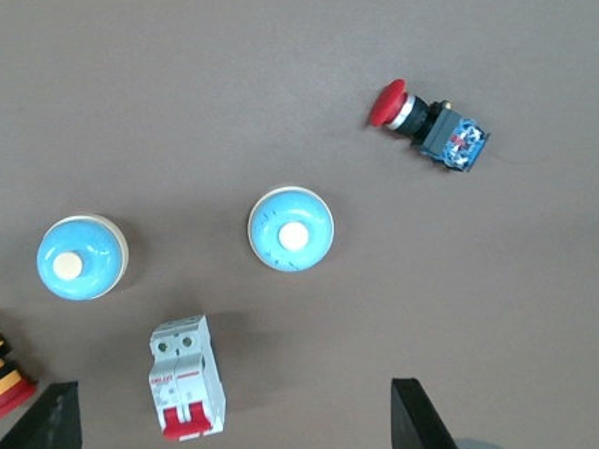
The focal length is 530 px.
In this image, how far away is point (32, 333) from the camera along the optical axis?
1.320 feet

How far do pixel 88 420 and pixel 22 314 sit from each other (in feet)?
0.325

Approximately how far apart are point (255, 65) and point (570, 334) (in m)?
0.323

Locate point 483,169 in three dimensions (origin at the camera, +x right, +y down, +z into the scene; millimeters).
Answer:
(139, -43, 408)

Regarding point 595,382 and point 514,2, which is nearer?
point 514,2

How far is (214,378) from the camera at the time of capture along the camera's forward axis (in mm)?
388

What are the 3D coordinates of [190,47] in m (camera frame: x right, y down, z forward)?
(-0.080, -0.131, 0.380)

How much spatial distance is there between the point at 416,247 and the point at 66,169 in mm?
272

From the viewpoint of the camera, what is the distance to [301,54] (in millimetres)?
386

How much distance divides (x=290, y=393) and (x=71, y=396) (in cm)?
29.6

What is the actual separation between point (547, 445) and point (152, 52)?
437 mm

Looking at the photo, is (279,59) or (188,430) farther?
(279,59)

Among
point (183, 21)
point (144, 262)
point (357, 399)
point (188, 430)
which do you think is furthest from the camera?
point (357, 399)

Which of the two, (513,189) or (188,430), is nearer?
(188,430)

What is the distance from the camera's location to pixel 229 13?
378 mm

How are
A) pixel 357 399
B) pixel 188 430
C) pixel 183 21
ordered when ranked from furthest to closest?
pixel 357 399 > pixel 183 21 > pixel 188 430

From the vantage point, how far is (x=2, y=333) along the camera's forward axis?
40.0 cm

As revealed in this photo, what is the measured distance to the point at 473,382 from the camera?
0.432 m

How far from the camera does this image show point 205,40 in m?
0.380

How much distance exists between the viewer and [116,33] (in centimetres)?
37.5

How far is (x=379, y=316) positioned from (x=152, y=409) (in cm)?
19.3

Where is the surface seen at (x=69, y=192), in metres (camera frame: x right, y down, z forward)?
(-0.174, -0.024, 0.389)

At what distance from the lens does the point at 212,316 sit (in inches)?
16.17
